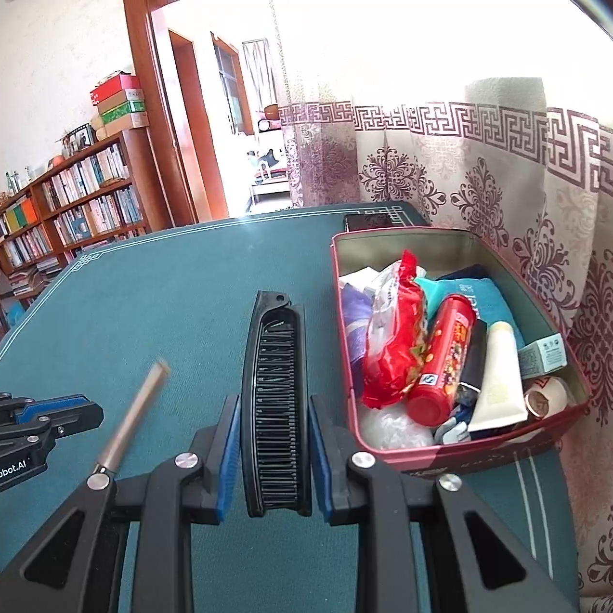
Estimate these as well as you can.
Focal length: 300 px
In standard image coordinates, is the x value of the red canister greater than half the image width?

Yes

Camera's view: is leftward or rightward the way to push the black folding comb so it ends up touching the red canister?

Rightward

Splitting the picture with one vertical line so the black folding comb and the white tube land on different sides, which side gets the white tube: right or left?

Right

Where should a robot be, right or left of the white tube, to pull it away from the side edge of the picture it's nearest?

Left

